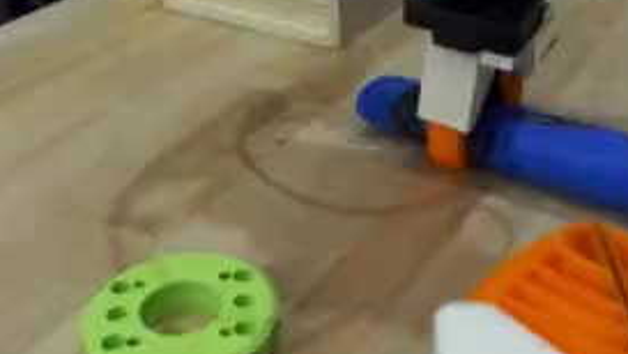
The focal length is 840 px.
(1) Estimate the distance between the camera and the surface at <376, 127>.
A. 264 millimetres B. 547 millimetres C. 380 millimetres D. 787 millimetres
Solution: B. 547 millimetres
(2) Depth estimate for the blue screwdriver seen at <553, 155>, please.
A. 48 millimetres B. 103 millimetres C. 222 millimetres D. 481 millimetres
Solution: D. 481 millimetres
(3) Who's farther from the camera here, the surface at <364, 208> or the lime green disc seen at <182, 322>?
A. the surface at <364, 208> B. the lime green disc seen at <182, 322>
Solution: A. the surface at <364, 208>
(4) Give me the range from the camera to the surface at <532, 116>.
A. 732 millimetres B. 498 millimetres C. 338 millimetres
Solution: B. 498 millimetres
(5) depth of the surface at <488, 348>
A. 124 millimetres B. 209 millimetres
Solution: A. 124 millimetres
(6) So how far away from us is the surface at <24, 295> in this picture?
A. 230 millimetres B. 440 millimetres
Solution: B. 440 millimetres
